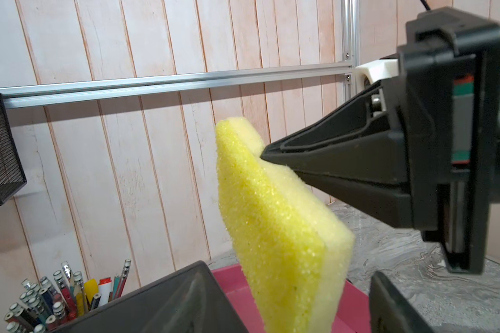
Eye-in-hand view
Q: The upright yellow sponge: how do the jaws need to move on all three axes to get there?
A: Left 1 mm; up 8 mm; forward 12 mm.
